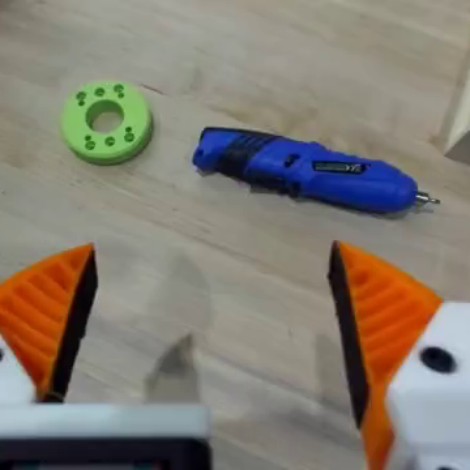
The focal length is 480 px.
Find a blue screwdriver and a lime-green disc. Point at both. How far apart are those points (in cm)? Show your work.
Blue screwdriver: pixel (293, 167), depth ≈ 42.9 cm
Lime-green disc: pixel (110, 148), depth ≈ 45.9 cm
Difference in the image plane ≈ 17.1 cm
Depth difference = 45.9 - 42.9 = 3.0 cm
Straight-line distance = sqrt(difference in the image plane^2 + depth difference^2) = sqrt(17.1^2 + 3.0^2) = 17.4 cm
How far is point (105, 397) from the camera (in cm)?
40.6
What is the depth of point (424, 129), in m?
0.486
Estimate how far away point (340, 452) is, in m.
0.390
